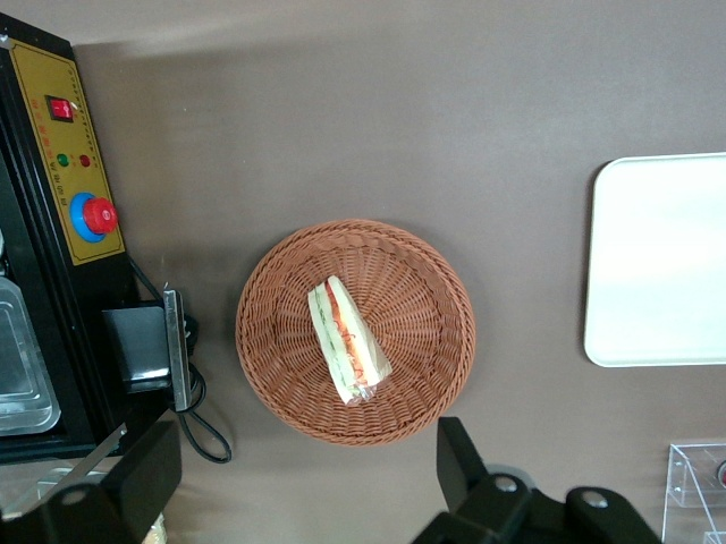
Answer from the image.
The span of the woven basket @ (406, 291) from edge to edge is 29 cm.
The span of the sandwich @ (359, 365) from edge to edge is 6 cm.
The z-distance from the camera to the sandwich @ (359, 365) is 48 cm.
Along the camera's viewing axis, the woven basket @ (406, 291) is 56 cm out.
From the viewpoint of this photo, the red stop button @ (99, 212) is 50 cm away.
